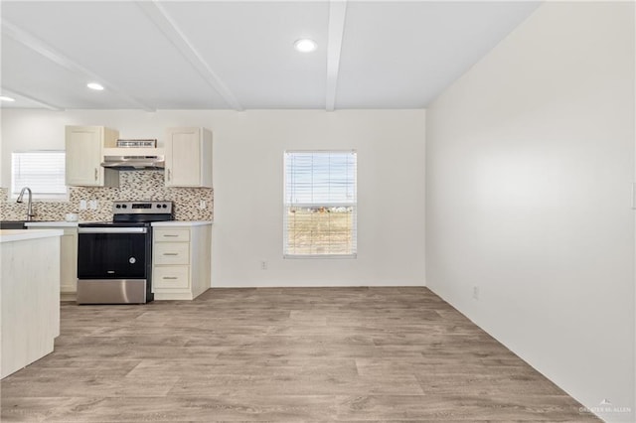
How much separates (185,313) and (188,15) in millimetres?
2706

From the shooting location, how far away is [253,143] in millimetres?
4758

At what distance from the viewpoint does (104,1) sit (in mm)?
2271

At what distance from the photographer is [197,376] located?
2164 mm

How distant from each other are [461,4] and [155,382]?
3077mm

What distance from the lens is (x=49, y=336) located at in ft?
8.14

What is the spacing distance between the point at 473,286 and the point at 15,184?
19.1 ft

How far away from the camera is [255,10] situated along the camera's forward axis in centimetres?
237

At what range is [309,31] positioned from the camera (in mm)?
2637

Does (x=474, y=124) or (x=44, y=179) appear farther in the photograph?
(x=44, y=179)

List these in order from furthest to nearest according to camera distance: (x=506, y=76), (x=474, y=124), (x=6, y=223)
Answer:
(x=6, y=223) > (x=474, y=124) > (x=506, y=76)

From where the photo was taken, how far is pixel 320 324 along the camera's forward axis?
319 cm

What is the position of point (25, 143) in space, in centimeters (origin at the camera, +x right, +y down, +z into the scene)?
(-395, -92, 467)

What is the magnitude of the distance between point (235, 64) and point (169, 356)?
2549 mm

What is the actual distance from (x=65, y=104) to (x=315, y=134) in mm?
3269

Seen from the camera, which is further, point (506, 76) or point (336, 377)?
point (506, 76)

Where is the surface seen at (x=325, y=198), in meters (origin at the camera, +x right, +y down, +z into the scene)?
(0.10, -0.19, 4.79)

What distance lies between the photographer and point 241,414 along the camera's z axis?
1.77 m

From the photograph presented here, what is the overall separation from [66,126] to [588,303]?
17.7 feet

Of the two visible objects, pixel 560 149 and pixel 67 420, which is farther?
pixel 560 149

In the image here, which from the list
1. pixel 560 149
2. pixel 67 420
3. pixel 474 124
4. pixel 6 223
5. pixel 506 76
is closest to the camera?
pixel 67 420

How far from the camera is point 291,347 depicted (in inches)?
104

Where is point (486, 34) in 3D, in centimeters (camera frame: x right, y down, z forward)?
(129, -136, 266)
